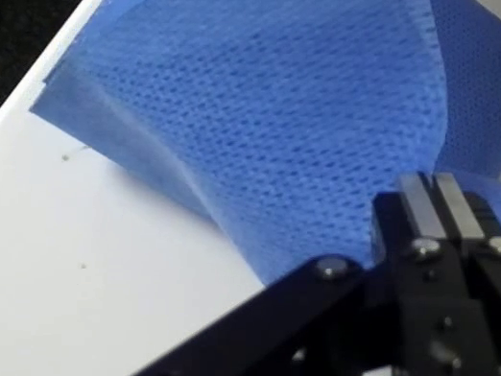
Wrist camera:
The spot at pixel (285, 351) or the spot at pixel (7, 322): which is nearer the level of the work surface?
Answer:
It's the spot at pixel (7, 322).
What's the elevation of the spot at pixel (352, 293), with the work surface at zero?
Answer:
Its height is 0.240 m.
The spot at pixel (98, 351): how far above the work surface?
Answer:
It's 0.000 m up.
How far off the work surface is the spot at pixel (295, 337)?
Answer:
It's 0.248 m up.
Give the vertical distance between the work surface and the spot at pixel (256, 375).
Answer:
Its height is 0.253 m.
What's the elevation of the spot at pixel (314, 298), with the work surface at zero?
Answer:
Its height is 0.241 m.
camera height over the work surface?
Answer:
It's 0.348 m up.
